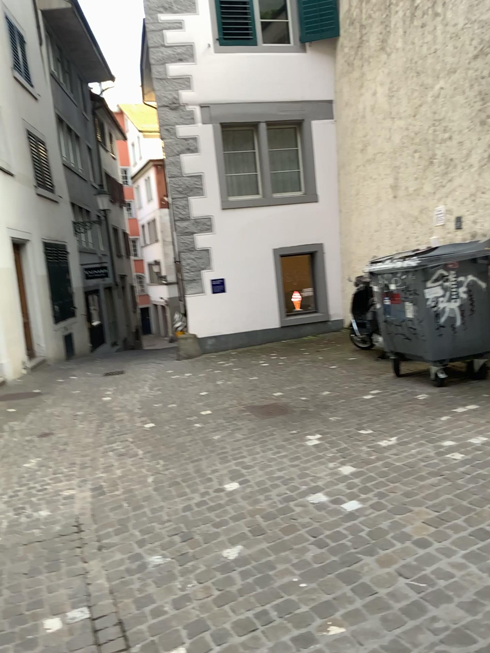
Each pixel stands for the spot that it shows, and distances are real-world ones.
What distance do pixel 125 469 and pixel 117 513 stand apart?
30.7 inches

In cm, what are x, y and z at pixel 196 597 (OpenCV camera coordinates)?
(-21, 124, 243)

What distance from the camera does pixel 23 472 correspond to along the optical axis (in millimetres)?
4344

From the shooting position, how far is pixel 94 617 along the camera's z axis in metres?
2.44

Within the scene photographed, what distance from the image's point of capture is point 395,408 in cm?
464

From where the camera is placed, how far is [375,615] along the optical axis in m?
2.10

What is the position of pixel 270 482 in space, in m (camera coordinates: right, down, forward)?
(0.17, 1.06, 3.55)

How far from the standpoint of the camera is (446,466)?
3250 millimetres

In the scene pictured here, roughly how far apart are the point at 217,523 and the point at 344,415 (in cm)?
194

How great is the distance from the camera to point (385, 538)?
260 centimetres

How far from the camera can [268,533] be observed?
9.42ft

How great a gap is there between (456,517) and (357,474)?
81cm

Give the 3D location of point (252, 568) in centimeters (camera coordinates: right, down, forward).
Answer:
(4, 117, 256)

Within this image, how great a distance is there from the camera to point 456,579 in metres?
2.21

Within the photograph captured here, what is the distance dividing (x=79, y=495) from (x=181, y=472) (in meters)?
0.73

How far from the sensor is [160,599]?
2471mm
